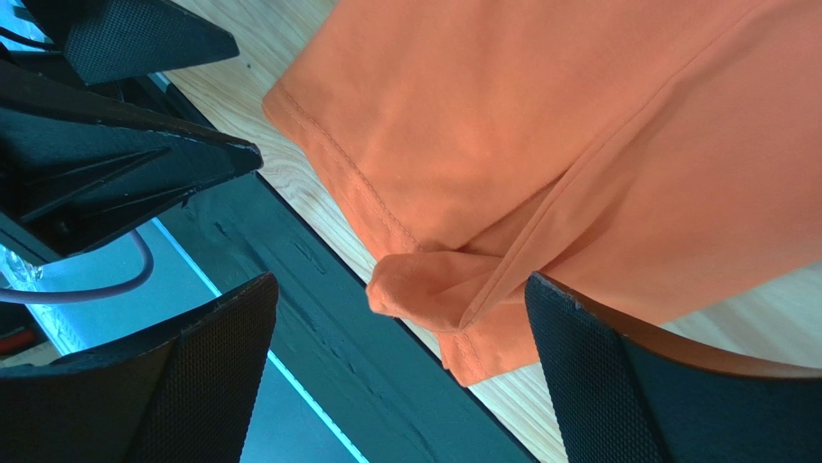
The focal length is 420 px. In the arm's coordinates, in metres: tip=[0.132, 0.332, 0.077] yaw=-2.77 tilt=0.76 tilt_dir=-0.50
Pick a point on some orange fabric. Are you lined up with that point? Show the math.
Orange fabric: pixel (575, 140)
Spot straight below the gripper: (475, 227)
Offset right in the picture ≈ 0.042 m
Offset up in the picture ≈ 0.044 m
Picture right, in the arm's axes = (cos(yaw), sin(yaw)) = (cos(-2.77), sin(-2.77)) = (-0.932, -0.363)
Picture up, in the arm's axes = (-sin(yaw), cos(yaw)) = (0.363, -0.932)
Move = offset right × picture right + offset up × picture up = 0.042 × (-0.932, -0.363) + 0.044 × (0.363, -0.932) = (-0.023, -0.056) m
Goal = tip + move = (0.132, 0.332) + (-0.023, -0.056) = (0.109, 0.276) m
Length of the move = √((-0.023)² + (-0.056)²) = 0.061 m
Lined up (within 0.02 m)? 0.061 ≥ 0.02, so no
